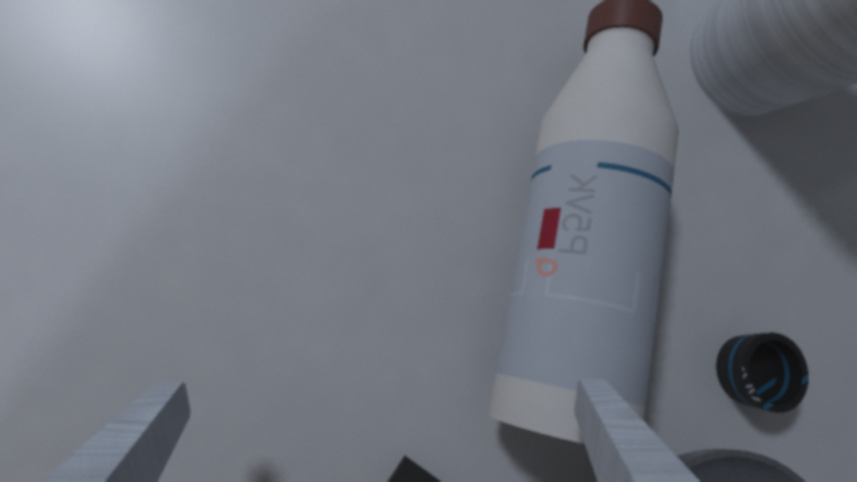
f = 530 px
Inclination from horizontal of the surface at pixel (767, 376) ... 1 degree
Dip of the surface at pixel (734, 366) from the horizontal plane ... 86 degrees
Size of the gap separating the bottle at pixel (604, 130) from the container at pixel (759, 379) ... 5 cm
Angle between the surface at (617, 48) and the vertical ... 53 degrees
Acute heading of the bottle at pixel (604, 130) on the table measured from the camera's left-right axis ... 77 degrees
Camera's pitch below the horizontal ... 74 degrees
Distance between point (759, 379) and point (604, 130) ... 14 cm
